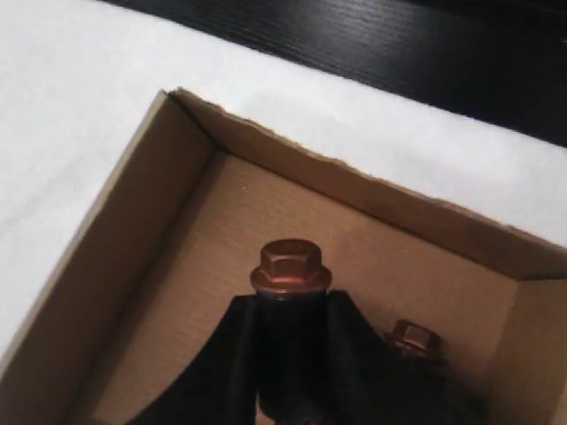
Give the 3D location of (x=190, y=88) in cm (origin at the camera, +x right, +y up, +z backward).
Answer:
(-4.8, 5.3, -21.5)

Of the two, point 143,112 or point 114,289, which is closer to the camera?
point 114,289

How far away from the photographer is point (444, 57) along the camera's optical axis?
207mm

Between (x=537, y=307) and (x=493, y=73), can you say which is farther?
(x=493, y=73)

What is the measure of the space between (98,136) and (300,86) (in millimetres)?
101

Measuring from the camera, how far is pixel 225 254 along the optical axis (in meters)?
0.192

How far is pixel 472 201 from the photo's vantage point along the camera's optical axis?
0.615 ft

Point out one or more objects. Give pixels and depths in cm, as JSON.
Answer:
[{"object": "open box", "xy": [133, 265], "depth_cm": 17.9}]

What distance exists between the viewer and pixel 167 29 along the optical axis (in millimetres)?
224

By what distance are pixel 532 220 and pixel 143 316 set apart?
0.169m

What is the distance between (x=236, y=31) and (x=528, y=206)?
0.160 meters

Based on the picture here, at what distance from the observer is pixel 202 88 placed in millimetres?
214

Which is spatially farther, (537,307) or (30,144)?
(30,144)

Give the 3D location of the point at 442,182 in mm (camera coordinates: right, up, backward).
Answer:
(68, 6, -191)

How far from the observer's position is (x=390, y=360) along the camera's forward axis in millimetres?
78

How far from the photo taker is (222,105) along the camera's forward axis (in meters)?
0.211

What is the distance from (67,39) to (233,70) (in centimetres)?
9.2

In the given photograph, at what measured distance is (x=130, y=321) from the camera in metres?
0.188
